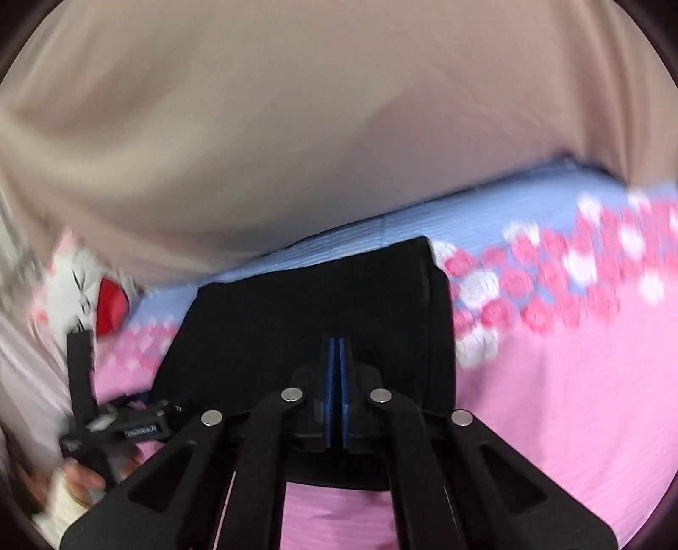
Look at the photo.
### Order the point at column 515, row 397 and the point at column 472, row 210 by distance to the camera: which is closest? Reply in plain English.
The point at column 515, row 397 is nearer the lens.

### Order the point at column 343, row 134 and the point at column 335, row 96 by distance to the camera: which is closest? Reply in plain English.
The point at column 335, row 96 is nearer the lens.

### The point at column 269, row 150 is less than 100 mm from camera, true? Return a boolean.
false

